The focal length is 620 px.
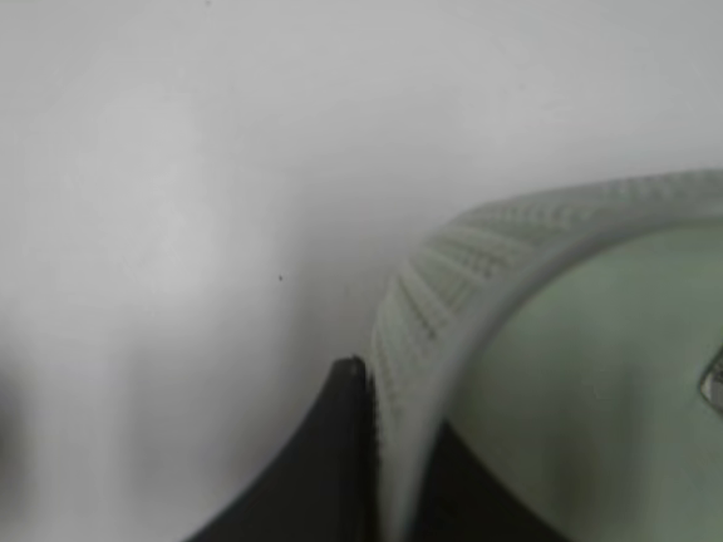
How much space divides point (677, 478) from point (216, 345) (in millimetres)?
146

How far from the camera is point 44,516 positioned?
198 millimetres

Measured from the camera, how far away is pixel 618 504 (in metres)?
0.192

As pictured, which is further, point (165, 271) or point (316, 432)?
point (165, 271)

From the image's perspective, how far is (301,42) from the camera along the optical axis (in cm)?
18.3

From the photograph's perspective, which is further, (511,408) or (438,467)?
(511,408)

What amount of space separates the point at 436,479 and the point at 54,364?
0.504 feet

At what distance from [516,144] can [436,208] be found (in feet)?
0.104

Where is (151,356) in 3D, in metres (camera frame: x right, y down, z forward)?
(-0.066, 0.027, 0.196)

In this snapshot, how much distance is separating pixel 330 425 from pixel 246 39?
131 mm

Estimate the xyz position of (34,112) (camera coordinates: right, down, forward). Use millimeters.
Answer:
(-96, -47, 181)

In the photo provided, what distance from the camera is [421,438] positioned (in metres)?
0.090

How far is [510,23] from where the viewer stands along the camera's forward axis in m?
0.186

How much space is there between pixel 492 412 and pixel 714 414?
66 millimetres

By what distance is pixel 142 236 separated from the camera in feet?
0.625

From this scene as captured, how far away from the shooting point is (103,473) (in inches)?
7.85

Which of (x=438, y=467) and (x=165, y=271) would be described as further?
(x=165, y=271)

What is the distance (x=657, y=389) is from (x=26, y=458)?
0.192 m

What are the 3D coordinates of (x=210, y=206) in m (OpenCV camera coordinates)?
(-0.047, -0.020, 0.192)

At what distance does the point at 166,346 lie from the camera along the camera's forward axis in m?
0.196

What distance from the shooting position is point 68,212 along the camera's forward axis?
0.187 metres
